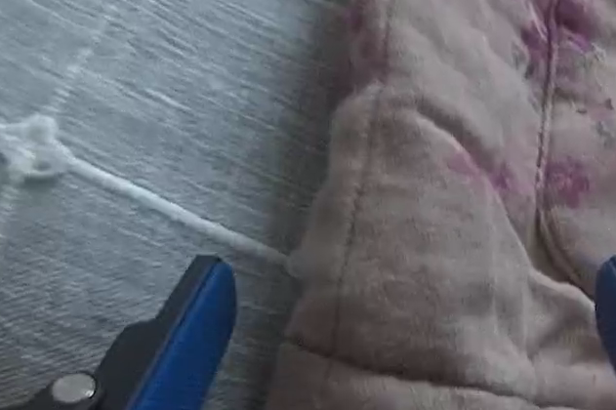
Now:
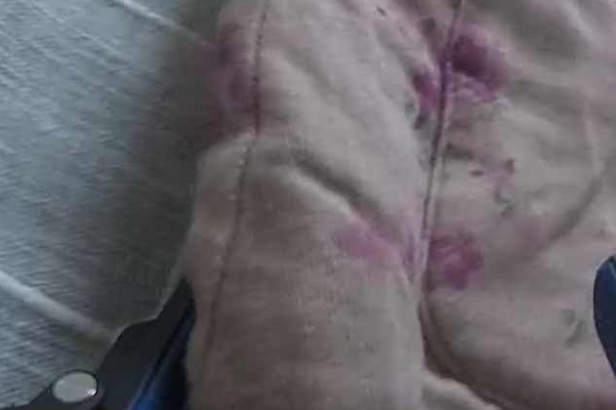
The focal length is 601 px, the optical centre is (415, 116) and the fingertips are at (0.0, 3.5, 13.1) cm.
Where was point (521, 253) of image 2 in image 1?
out of view
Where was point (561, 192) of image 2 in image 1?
out of view
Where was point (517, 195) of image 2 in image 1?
out of view
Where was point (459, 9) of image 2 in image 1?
out of view
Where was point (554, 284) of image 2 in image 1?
out of view
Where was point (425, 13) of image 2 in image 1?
out of view
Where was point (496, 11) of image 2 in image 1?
out of view
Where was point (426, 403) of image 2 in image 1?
[536, 298]
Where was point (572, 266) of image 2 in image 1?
out of view
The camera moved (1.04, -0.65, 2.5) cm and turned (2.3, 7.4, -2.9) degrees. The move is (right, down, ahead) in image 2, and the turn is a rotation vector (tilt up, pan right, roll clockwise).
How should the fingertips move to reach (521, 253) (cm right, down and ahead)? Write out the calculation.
Match in image 1: out of view, so can't triangulate
Depth by eye ≈ 14.2 cm
Right of the camera = (x - centre x) × depth / focal length = (521 - 415) × 14.2 / 601 = 2.5 cm
Down from the camera = (y - centre y) × depth / focal length = (253 - 116) × 14.2 / 601 = 3.2 cm
From the fingertips = (right, down, depth) - fingertips = (2.5, 3.2, 14.2) - (0.0, 3.5, 13.1) = (2.5, -0.3, 1.1) cm
Between the fingers? maybe
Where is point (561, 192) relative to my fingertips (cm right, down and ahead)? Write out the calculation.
Match in image 1: out of view, so can't triangulate
Depth by eye ≈ 15.9 cm
Right of the camera ≈ 4.0 cm
Down from the camera ≈ 2.1 cm
From the fingertips = (right, down, depth) - fingertips = (4.0, 2.1, 15.9) - (0.0, 3.5, 13.1) = (4.0, -1.4, 2.8) cm
Between the fingers? no
